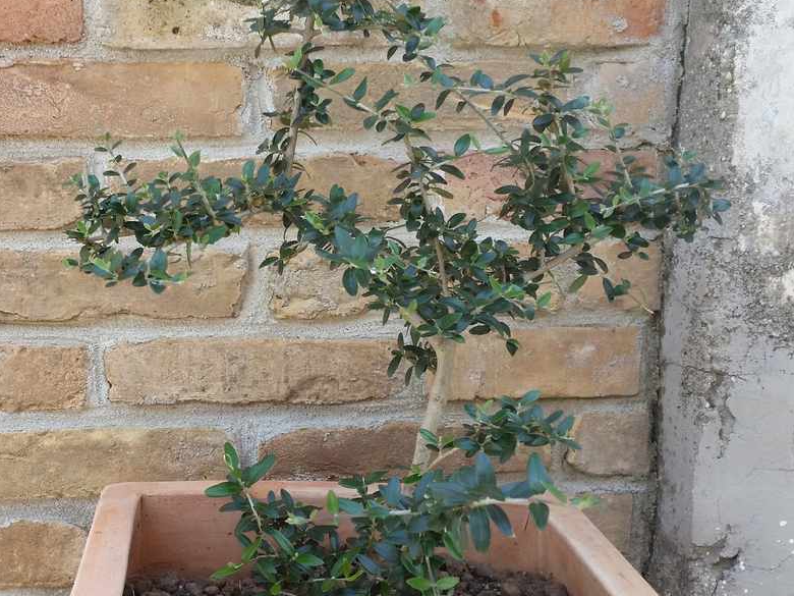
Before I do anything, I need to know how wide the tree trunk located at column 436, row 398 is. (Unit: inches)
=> 0.6
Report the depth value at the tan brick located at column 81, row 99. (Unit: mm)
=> 1204
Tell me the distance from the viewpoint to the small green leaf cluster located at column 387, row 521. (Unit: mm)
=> 956
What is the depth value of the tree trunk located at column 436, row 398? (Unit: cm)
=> 104.2
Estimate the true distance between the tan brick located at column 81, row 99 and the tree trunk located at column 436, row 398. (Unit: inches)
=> 15.1
